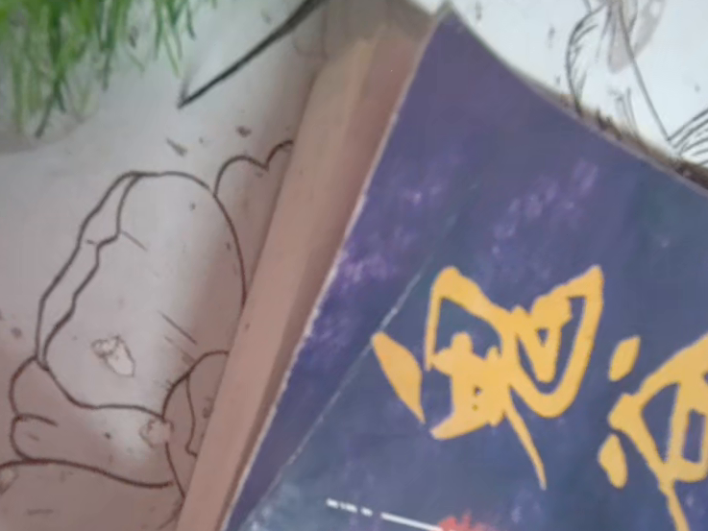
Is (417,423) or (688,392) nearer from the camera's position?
(417,423)

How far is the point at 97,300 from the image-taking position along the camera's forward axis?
0.094 meters

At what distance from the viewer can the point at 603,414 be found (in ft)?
0.448

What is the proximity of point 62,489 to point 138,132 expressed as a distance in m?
0.054

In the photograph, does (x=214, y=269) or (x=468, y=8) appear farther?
(x=468, y=8)

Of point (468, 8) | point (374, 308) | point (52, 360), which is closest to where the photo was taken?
point (52, 360)

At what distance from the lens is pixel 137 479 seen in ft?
0.324

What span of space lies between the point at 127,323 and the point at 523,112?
7.8 centimetres

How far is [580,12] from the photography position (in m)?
0.153

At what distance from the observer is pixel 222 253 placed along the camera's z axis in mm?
106

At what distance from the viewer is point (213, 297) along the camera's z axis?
0.106 metres

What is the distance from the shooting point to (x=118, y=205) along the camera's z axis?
95mm

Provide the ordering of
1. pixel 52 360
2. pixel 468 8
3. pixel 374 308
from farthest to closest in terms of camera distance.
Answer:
pixel 468 8
pixel 374 308
pixel 52 360

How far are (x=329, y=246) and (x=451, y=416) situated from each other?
0.035 m

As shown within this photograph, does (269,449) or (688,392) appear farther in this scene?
(688,392)

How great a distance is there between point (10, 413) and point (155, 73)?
0.177 feet

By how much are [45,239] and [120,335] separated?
0.018 m

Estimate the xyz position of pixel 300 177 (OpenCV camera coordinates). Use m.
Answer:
(-0.010, -0.014, 0.112)

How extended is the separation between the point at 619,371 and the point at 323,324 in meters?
0.063

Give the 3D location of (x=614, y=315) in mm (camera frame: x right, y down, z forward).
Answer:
(46, 9, 138)

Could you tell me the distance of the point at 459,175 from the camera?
0.119m

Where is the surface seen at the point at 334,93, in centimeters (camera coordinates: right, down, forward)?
(-0.5, -2.8, 11.6)

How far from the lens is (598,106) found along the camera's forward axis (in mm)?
157
